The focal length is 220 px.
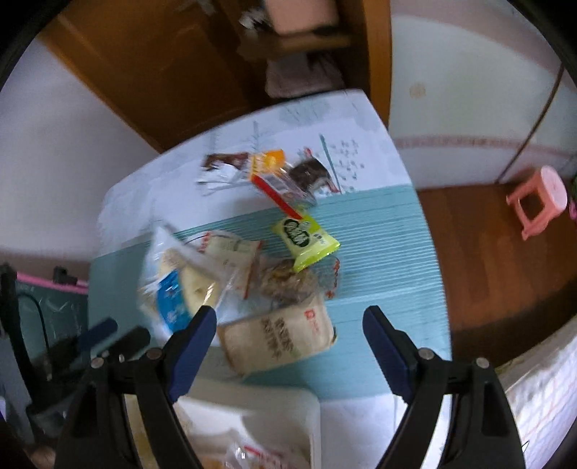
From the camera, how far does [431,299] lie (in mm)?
192

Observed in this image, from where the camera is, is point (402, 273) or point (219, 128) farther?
point (219, 128)

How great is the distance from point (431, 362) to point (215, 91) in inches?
52.24

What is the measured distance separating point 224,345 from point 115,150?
1323mm

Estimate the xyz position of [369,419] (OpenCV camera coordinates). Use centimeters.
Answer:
(8.5, 18.2, 17.2)

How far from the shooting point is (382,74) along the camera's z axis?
34.9 cm

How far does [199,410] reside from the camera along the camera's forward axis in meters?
0.217

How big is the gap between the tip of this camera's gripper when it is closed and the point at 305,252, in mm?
87

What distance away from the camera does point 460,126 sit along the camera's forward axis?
1.550ft

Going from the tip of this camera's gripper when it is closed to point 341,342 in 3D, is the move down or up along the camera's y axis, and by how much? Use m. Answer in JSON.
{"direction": "down", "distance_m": 0.060}

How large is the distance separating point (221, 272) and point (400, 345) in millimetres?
206

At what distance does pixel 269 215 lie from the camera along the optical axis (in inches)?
10.61

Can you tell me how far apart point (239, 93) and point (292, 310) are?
1210 millimetres

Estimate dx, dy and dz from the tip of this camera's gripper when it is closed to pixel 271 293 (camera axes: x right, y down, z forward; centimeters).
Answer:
(-1.9, 0.9, 8.7)

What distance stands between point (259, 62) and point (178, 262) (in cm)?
104.7

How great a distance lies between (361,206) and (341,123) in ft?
0.468

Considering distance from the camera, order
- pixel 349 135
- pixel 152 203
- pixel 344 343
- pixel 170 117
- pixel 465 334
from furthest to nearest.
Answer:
pixel 170 117
pixel 465 334
pixel 152 203
pixel 349 135
pixel 344 343

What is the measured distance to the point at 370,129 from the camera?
0.269 metres

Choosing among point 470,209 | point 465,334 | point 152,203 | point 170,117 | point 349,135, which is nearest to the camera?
point 349,135

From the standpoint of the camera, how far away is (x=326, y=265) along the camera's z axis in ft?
0.701

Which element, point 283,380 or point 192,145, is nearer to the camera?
point 283,380

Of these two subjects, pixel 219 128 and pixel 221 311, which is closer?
pixel 221 311

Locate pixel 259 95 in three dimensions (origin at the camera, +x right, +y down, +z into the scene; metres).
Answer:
(-0.168, -0.847, 0.997)

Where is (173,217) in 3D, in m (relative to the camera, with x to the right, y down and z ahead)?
(-0.187, -0.051, 0.319)

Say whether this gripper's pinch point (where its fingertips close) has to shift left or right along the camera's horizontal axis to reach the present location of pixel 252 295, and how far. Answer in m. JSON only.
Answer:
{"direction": "left", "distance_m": 0.043}

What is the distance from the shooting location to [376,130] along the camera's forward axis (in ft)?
0.874

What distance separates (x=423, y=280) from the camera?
20.0 centimetres
